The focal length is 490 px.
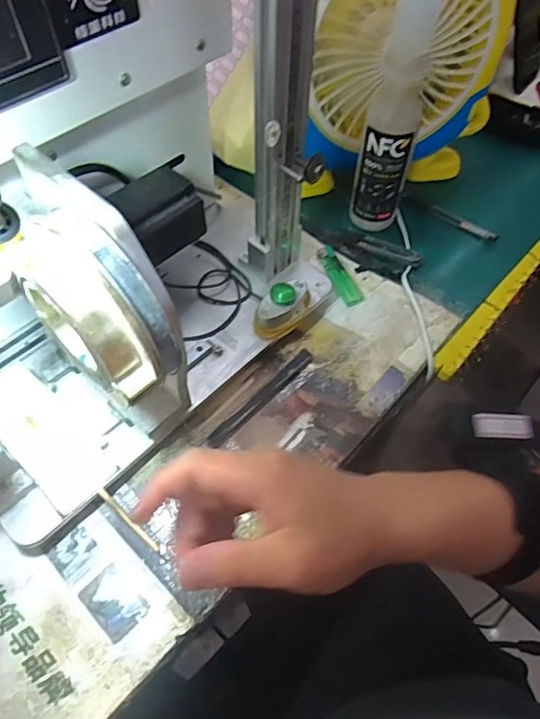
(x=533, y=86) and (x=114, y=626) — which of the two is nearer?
(x=114, y=626)

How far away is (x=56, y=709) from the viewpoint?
313 millimetres

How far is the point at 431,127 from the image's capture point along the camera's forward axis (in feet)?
1.778

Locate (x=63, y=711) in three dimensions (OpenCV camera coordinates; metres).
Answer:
(-0.130, 0.223, 0.312)

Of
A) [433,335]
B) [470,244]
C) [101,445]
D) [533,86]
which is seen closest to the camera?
[101,445]

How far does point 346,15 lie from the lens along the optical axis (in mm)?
462

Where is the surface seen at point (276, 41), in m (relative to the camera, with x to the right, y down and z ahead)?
(0.004, -0.197, 0.306)

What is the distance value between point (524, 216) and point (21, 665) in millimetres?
604

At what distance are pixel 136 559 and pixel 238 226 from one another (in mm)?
338

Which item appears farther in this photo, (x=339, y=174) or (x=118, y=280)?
(x=339, y=174)

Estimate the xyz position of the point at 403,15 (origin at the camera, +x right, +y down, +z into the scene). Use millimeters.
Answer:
(106, -272, 391)

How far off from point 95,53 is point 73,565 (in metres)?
0.347

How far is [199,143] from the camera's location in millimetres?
478

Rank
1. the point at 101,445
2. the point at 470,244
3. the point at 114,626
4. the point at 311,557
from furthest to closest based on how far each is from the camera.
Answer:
the point at 470,244, the point at 101,445, the point at 114,626, the point at 311,557

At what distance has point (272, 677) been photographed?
19.25 inches

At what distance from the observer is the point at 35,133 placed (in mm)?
311

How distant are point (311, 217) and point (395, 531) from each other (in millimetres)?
390

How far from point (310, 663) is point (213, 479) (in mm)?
346

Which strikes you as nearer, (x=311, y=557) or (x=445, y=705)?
(x=311, y=557)

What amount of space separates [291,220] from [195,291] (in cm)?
11.3

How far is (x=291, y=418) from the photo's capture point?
0.429m

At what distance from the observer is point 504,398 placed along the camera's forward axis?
1224mm

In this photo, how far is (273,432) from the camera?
419 millimetres
